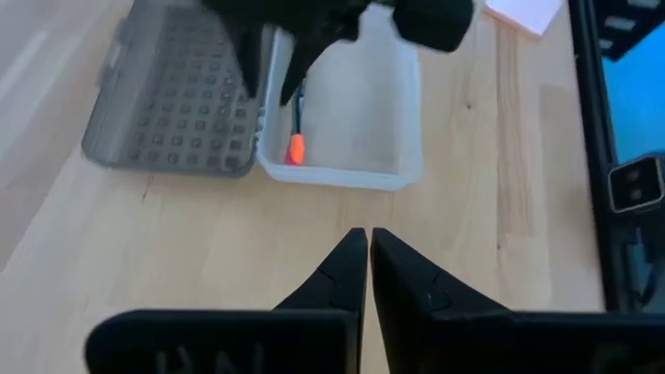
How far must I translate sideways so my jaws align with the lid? 6.1 inches left
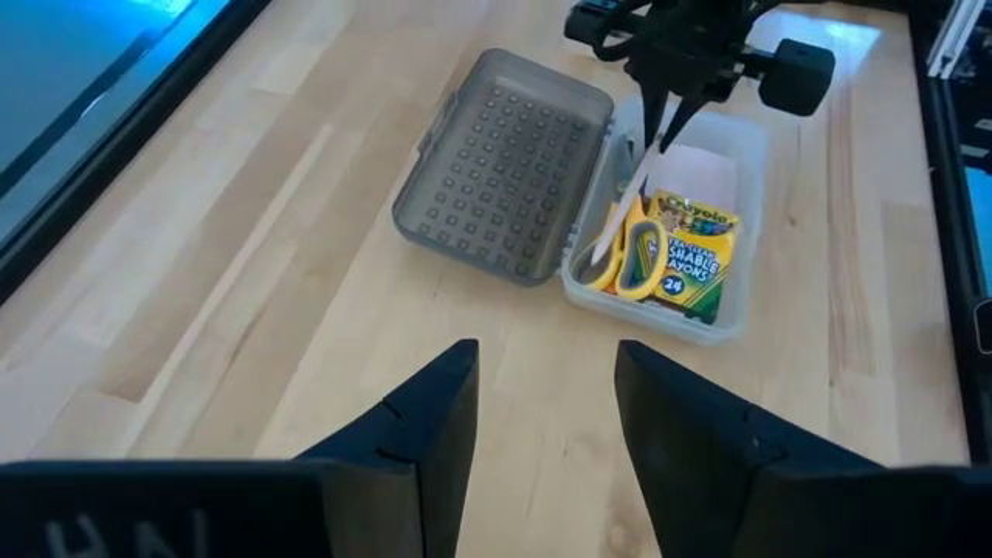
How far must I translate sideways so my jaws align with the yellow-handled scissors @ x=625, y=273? 3.2 inches right
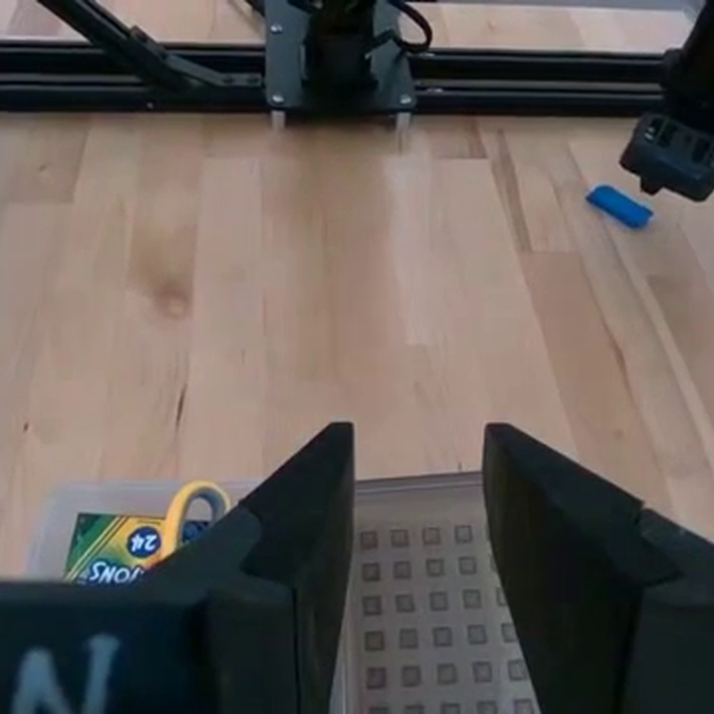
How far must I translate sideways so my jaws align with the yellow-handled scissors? 3.5 inches left
